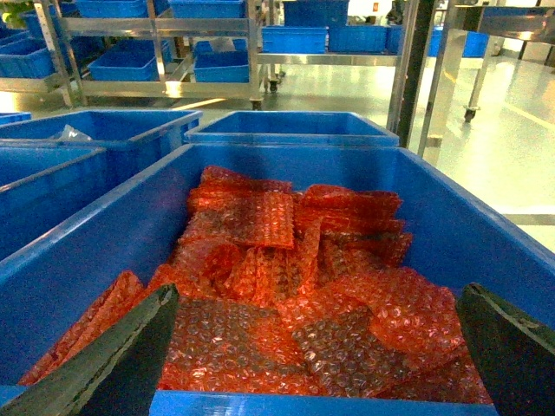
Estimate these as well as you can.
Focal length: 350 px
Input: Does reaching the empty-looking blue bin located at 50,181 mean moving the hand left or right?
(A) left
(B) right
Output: (A) left
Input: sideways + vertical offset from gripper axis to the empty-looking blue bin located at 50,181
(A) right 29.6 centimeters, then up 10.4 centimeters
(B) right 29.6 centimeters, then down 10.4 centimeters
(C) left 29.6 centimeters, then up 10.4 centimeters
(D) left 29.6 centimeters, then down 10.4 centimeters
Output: (D) left 29.6 centimeters, then down 10.4 centimeters
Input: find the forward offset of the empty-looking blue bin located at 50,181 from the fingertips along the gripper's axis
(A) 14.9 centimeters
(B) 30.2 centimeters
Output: (B) 30.2 centimeters
